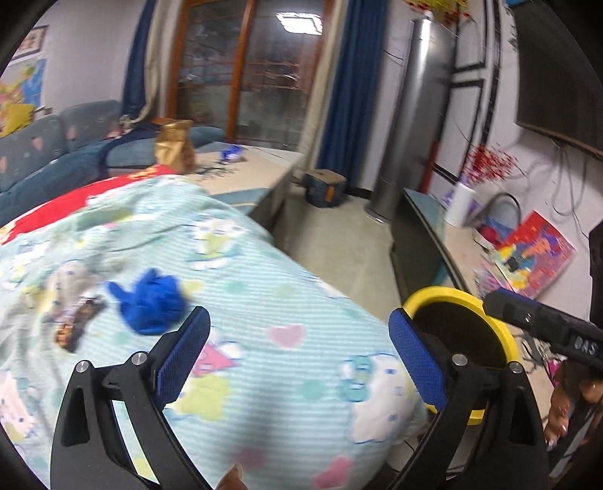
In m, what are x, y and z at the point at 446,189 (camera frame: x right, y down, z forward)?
(1.045, -0.412, 1.370)

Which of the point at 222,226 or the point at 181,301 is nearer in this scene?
the point at 181,301

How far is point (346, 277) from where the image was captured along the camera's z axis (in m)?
1.168

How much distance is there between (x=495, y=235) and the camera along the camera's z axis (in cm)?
72.7

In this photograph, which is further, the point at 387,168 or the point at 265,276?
the point at 387,168

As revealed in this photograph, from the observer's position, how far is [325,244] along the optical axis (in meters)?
1.400

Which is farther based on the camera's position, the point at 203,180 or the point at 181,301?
the point at 203,180

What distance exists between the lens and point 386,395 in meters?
0.156

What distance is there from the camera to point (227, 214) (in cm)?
34.5

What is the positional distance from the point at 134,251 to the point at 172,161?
769 mm

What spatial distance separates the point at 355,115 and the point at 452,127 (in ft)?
2.630

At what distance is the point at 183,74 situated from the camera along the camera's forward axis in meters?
1.828

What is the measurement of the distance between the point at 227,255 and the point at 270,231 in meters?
1.065

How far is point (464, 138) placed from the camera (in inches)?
44.30

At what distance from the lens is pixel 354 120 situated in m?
1.678

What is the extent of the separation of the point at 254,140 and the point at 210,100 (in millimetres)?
708

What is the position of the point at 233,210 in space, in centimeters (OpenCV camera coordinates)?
(-10.8, -6.0, 36.5)

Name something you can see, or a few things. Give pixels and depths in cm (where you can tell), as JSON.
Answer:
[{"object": "dark crumpled wrapper", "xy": [77, 324]}, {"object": "yellow-rimmed bin", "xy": [501, 332]}, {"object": "pale blue cartoon-print blanket", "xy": [264, 302], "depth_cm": 22.8}]
